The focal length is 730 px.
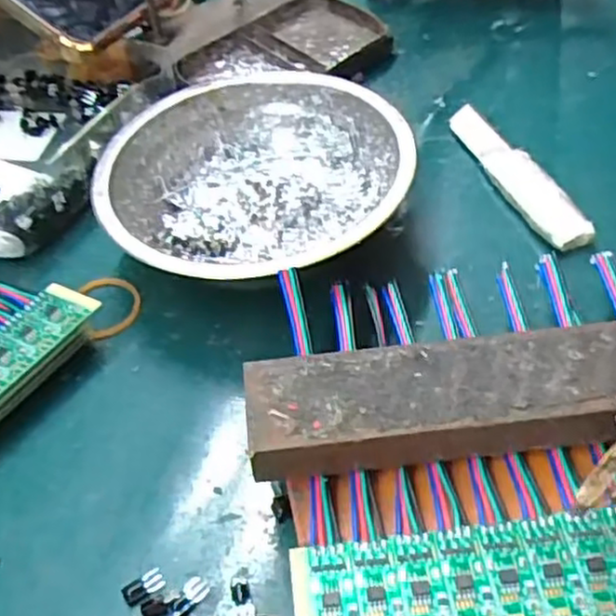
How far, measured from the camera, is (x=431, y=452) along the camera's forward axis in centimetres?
21.3

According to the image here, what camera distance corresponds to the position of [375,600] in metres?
0.20

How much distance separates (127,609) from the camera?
216mm

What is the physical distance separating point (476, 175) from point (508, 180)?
0.02 m

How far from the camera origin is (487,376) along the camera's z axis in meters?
0.21

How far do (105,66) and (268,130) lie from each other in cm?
13.2

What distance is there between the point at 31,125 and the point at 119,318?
15.7 centimetres

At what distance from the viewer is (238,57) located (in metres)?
0.40

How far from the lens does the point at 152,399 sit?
269 mm

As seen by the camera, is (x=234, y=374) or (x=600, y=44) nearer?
(x=234, y=374)

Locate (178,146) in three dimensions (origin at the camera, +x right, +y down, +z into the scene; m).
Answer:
(-0.061, -0.075, 0.337)

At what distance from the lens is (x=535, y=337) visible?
22.2 cm

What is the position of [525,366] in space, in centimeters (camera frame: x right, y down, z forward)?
(6.5, 1.7, 21.6)

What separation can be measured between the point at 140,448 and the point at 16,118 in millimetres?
232

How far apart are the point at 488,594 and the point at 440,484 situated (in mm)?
33

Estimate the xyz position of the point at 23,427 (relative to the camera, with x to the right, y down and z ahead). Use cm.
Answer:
(-10.4, 4.4, 26.5)

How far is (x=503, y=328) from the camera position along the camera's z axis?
27.7 cm

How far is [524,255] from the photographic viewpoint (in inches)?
11.70

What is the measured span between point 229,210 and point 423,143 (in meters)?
0.11

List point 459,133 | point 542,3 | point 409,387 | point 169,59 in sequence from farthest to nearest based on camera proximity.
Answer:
point 542,3 > point 169,59 > point 459,133 > point 409,387

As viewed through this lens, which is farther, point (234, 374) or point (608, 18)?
point (608, 18)

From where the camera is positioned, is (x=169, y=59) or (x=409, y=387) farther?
(x=169, y=59)

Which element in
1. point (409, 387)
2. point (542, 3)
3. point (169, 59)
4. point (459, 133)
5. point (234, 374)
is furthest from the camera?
point (542, 3)
